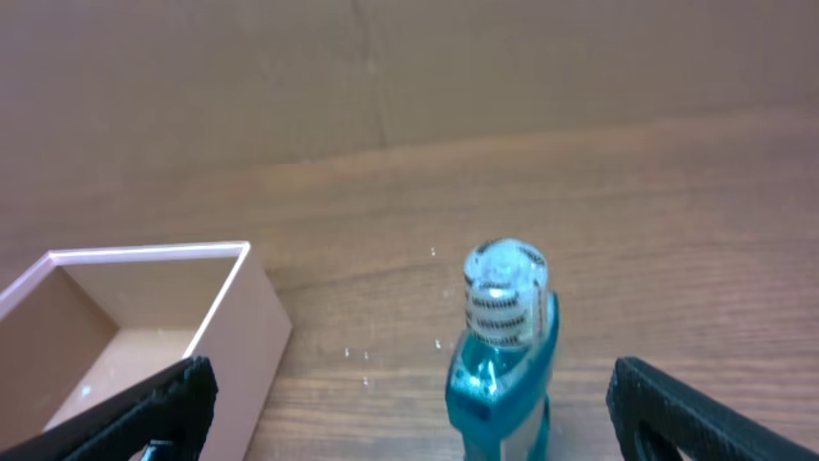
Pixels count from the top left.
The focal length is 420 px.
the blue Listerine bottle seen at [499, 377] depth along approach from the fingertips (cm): 5.2
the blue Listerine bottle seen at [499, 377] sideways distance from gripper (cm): 3.6 right
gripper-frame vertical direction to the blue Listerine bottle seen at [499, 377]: down
